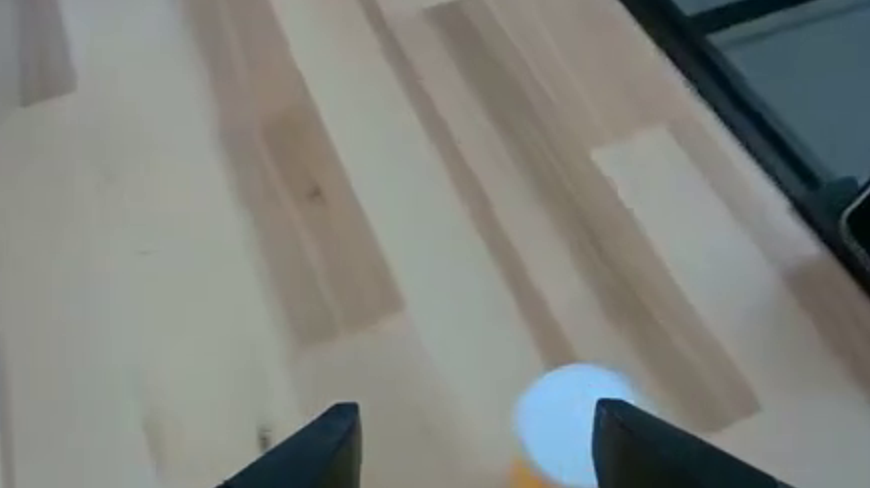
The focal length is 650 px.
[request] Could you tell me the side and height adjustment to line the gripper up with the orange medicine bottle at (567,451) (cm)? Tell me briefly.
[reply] 2.0 centimeters right and 1.4 centimeters down.
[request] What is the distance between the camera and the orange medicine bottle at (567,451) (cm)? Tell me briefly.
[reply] 13.0 centimeters.
